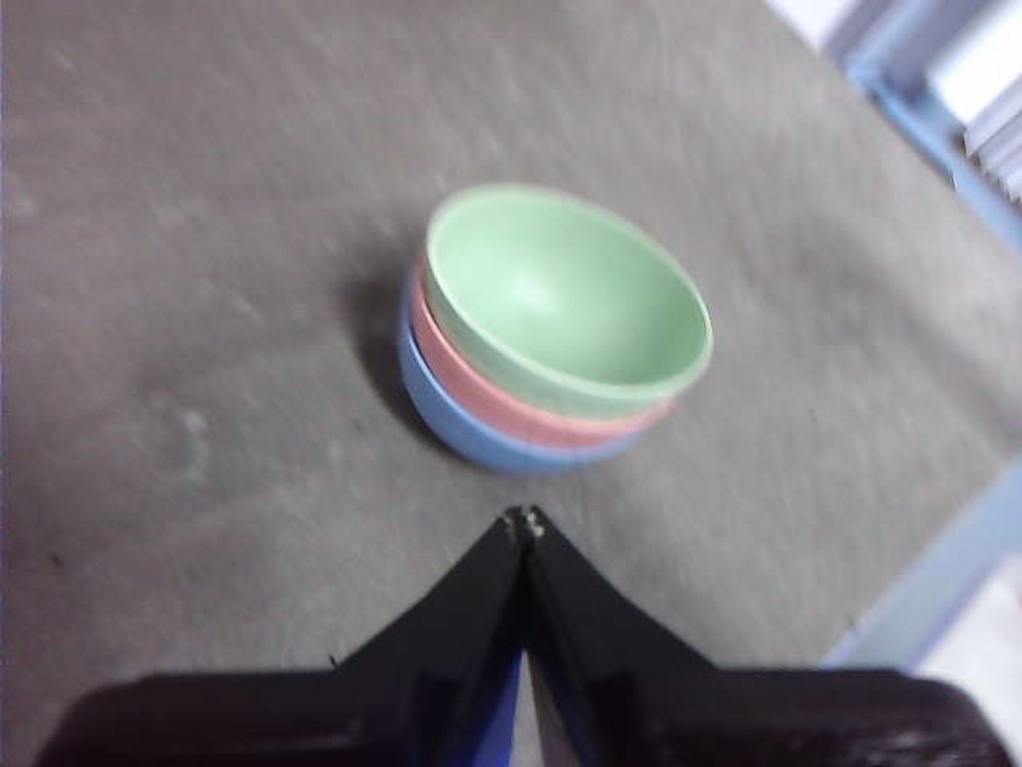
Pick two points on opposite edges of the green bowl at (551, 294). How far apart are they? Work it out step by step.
Physical size ≈ 14.7 cm
Edge pixels: (428, 237), (699, 372)
Size in pixels = √((699 − 428)² + (372 − 237)²) = 303 px
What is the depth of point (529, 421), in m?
0.33
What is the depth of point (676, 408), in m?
0.51
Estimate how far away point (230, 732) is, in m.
0.05
